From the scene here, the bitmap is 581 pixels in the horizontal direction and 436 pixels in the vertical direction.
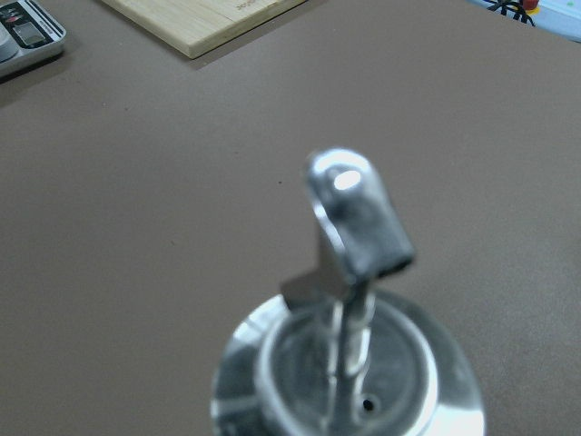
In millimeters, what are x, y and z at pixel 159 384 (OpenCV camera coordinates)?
(-77, 98, 244)

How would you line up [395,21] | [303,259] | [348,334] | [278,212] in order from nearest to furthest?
[348,334] < [303,259] < [278,212] < [395,21]

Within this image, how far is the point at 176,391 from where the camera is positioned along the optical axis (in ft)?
0.79

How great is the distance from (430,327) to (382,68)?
27.6cm

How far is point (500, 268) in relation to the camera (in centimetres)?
27.6

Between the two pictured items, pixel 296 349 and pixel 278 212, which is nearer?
pixel 296 349

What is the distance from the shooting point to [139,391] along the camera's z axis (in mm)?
243

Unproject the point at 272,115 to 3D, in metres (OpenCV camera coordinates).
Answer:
(-0.017, -0.093, 0.389)

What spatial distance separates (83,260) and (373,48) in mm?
348

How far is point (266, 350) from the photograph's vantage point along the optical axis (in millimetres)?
195

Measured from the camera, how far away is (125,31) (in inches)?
19.86

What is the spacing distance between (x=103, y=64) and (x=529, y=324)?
1.543 feet

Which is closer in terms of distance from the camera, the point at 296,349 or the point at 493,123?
the point at 296,349

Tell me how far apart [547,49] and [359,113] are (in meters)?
0.22

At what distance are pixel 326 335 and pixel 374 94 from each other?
28.2 cm

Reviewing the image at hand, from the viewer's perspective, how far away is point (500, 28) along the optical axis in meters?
0.45

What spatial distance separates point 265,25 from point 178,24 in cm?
9.9

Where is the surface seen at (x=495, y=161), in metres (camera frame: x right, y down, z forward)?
(0.163, -0.044, 0.335)

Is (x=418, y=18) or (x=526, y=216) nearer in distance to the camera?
(x=526, y=216)

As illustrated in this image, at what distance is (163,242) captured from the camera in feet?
1.01

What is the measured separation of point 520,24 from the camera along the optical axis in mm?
457

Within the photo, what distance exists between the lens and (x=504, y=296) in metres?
0.26

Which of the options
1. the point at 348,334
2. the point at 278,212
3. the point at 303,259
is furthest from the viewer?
the point at 278,212
